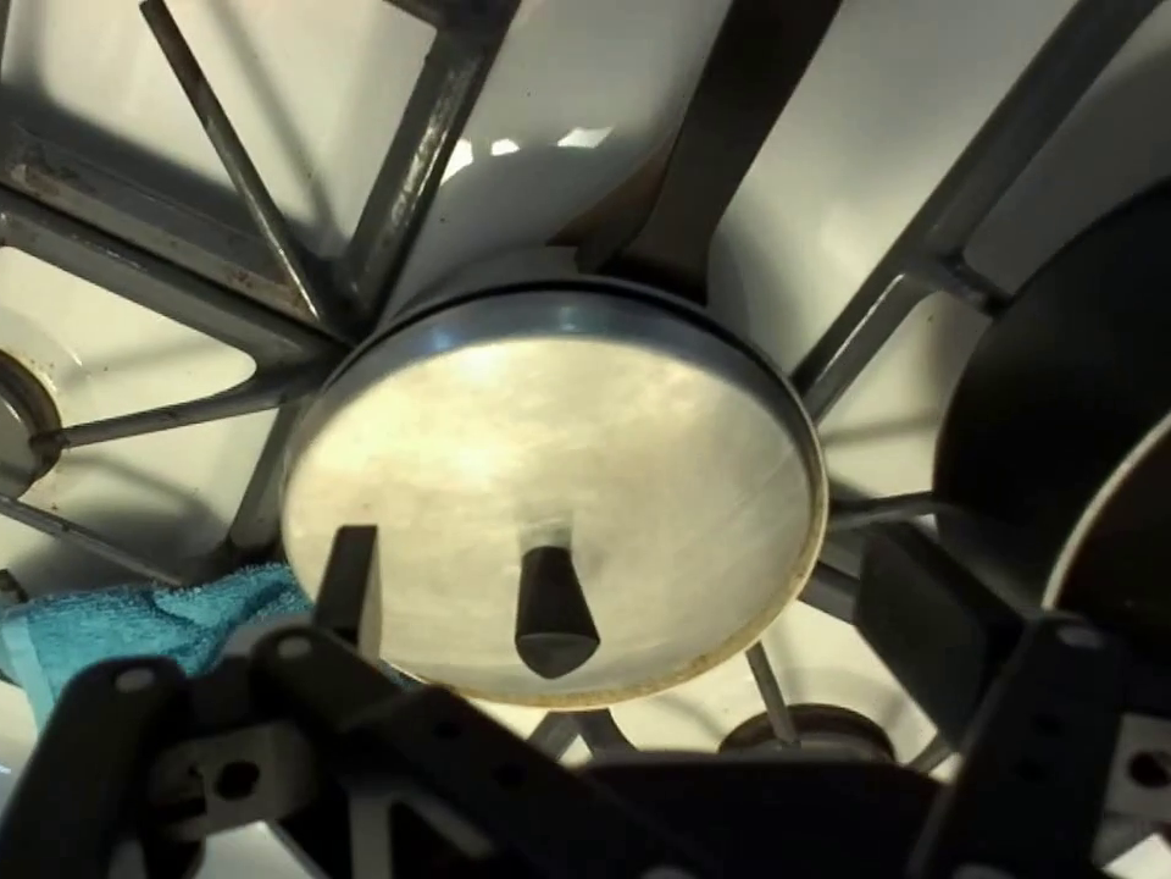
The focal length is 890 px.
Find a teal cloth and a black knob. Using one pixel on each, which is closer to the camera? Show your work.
Teal cloth: at (45, 636), depth: about 33.8 cm
Black knob: at (555, 630), depth: about 22.3 cm
Compare the depths: 22.3 < 33.8
Closer to the camera: black knob
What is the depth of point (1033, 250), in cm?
27.9
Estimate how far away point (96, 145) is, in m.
0.312
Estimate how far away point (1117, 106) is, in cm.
25.9
